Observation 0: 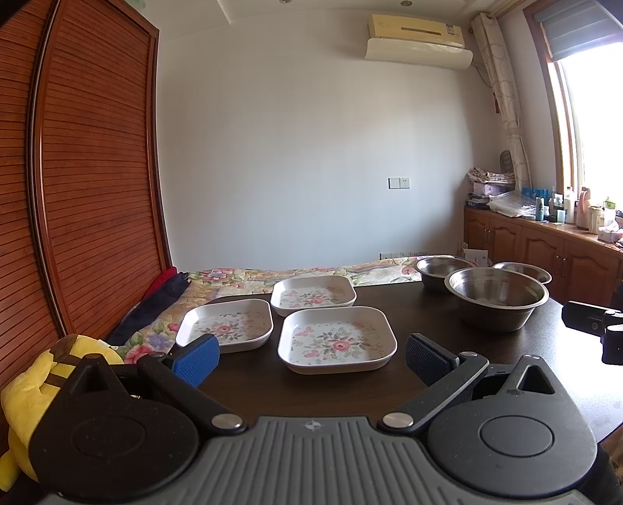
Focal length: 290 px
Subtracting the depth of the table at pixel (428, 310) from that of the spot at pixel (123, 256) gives 0.48 meters.
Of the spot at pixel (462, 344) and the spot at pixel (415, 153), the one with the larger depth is the spot at pixel (415, 153).
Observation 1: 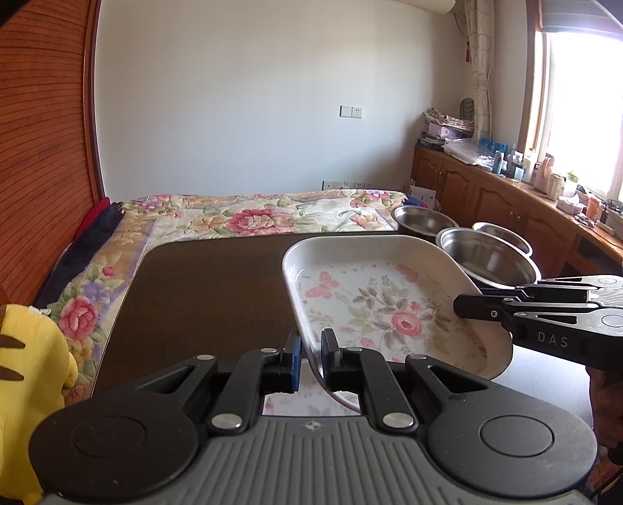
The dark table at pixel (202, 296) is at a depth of 0.34 meters.
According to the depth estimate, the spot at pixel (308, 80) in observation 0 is 1.86 meters from the camera.
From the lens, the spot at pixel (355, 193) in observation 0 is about 2.12 meters away.
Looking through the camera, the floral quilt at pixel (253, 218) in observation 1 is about 1.16 meters away.
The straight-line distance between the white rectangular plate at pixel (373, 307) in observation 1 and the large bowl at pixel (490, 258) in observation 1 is 0.33 meters.
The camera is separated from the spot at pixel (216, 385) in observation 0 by 0.31 meters.
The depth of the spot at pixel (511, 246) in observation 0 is 1.56 meters.
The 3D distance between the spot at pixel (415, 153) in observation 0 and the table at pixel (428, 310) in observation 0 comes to 1.95 meters.
